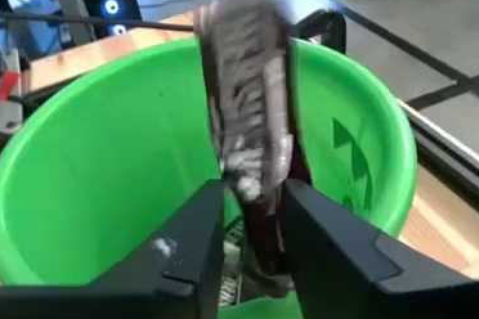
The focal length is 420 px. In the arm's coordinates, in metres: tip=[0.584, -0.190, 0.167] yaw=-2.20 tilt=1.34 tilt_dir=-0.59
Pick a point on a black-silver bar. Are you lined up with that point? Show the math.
Black-silver bar: pixel (249, 120)
Spot straight below the gripper: (263, 201)
Offset right in the image: about -0.001 m
Offset up in the image: about 0.008 m
Image right, in the arm's axes = (cos(yaw), sin(yaw)) = (cos(-2.20), sin(-2.20)) = (-0.589, -0.808)
Image up, in the arm's axes = (-sin(yaw), cos(yaw)) = (0.808, -0.589)
Move = offset right * image right + offset up * image up = -0.001 * (-0.589, -0.808) + 0.008 * (0.808, -0.589) = (0.007, -0.004) m
Goal = tip + move = (0.584, -0.190) + (0.007, -0.004) = (0.591, -0.194) m
Distance to move = sqrt(0.007^2 + (-0.004)^2) = 0.008 m
Lined up (within 0.02 m)? 0.008 < 0.02, so yes
